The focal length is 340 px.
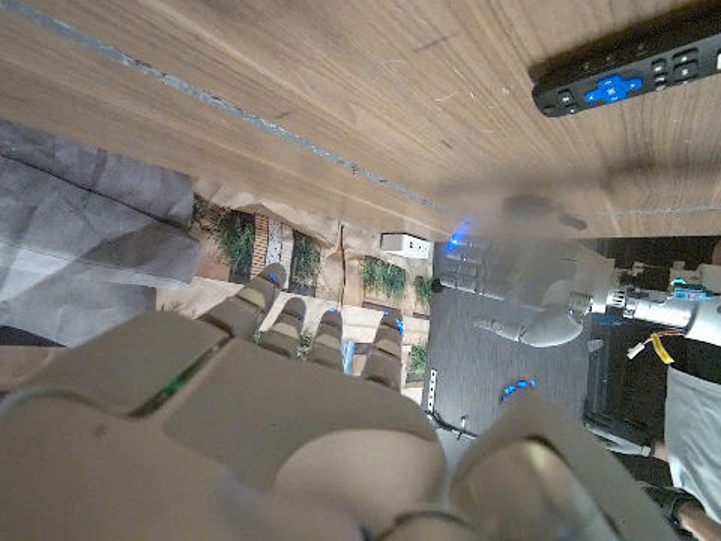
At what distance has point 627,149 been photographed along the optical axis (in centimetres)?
33.3

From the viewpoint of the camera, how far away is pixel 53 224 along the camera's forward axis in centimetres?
42.5

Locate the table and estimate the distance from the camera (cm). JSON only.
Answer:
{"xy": [244, 75], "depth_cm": 26.4}

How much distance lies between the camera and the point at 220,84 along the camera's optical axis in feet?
0.917

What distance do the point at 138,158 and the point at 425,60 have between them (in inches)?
16.96

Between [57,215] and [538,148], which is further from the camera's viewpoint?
[57,215]

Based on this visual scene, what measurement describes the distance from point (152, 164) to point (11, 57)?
9.03 inches

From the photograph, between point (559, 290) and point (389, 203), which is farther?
point (389, 203)

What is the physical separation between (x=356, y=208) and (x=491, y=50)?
446 mm

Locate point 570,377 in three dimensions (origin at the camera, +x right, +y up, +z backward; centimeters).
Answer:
(106.6, -50.8, -171.7)

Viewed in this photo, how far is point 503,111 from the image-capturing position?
284mm

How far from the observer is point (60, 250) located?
1.433ft

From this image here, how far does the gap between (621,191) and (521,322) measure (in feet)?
0.667

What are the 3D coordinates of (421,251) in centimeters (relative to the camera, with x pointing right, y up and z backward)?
(17.1, 4.7, -95.5)

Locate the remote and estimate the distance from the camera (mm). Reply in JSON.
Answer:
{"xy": [687, 56], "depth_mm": 180}

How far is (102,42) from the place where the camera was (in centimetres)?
24.0

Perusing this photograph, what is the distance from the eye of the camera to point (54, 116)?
363 millimetres

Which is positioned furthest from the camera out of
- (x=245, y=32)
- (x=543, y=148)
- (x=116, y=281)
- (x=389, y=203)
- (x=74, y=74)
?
(x=389, y=203)

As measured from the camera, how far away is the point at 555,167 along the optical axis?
15.23 inches
